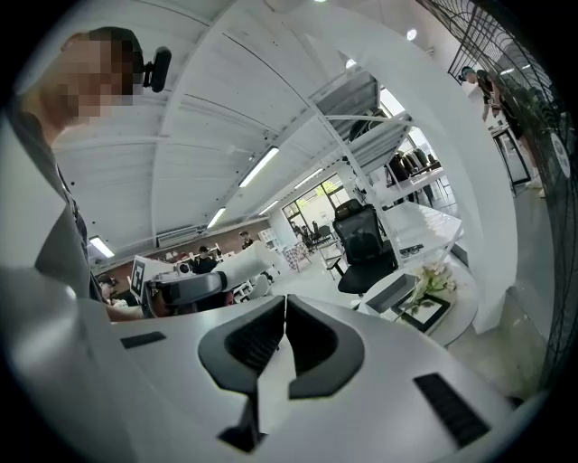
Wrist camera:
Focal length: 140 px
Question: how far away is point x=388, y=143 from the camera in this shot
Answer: 1.01 metres.

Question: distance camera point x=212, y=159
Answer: 2.19 metres.

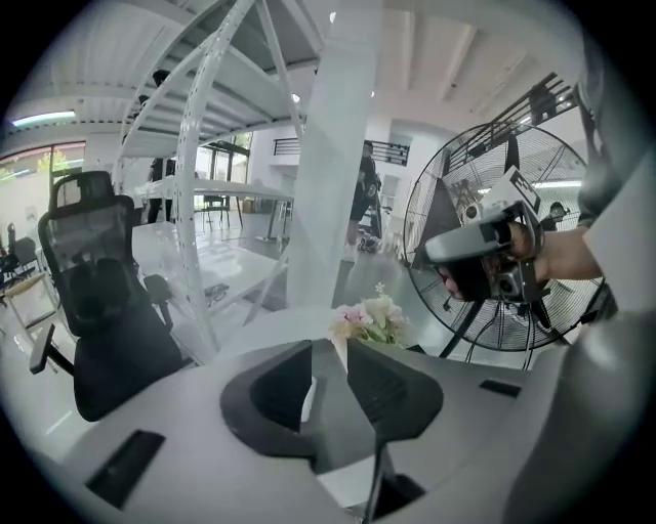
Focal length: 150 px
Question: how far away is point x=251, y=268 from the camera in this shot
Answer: 0.80 metres.

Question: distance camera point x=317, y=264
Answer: 0.71 metres.

